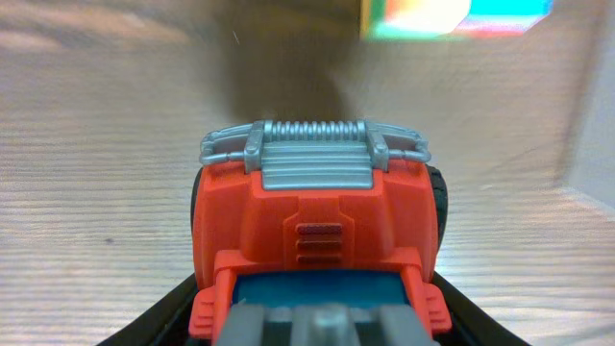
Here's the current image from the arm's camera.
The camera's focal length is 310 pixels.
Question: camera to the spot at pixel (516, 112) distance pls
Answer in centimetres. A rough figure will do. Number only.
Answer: 16

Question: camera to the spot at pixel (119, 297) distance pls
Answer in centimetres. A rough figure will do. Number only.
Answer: 19

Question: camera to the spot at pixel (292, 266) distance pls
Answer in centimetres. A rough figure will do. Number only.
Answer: 7

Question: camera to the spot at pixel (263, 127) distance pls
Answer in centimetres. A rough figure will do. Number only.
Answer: 8

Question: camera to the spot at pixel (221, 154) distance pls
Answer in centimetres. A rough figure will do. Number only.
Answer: 8

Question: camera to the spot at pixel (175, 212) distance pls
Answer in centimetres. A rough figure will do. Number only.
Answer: 17

